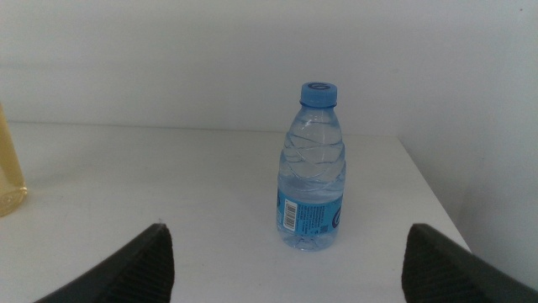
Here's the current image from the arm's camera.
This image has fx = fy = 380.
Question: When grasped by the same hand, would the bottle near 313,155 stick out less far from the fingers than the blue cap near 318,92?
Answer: no

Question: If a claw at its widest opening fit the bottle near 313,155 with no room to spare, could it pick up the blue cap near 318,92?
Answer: yes

